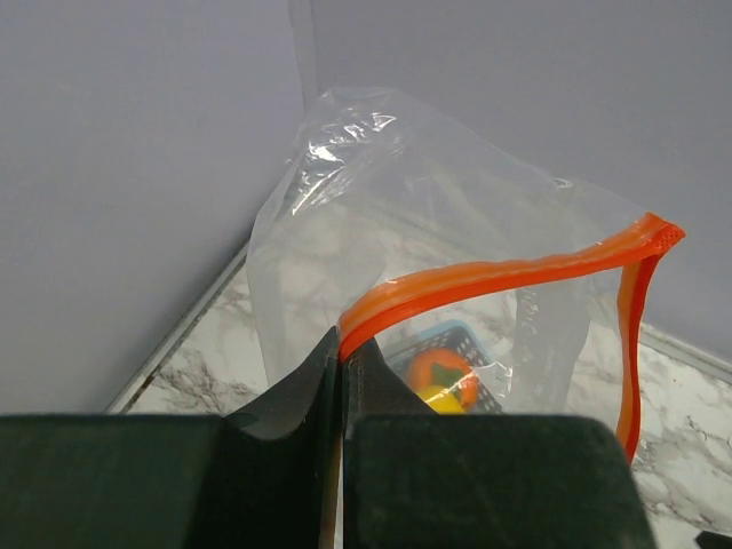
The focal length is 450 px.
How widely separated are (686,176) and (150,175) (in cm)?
56.6

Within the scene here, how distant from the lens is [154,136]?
43.2 centimetres

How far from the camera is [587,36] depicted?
1.392 ft

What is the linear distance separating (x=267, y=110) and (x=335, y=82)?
10.2cm

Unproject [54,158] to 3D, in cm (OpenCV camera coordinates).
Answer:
(-24.8, -9.6, 34.8)

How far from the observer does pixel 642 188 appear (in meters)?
0.515

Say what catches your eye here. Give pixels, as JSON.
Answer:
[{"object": "clear zip-top bag", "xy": [378, 195]}]

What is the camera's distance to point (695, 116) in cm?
43.3

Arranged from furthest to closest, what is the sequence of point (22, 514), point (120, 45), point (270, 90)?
point (270, 90)
point (120, 45)
point (22, 514)

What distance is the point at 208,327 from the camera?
23.53 inches

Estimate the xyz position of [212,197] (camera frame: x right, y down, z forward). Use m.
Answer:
(-0.199, -0.105, 0.562)

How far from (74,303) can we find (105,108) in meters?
0.190

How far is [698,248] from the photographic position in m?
0.539

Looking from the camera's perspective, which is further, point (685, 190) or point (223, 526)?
point (685, 190)

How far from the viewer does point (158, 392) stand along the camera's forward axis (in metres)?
0.549

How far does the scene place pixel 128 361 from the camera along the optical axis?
1.813 ft

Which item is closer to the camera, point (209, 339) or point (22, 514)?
point (22, 514)

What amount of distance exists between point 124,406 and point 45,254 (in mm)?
237
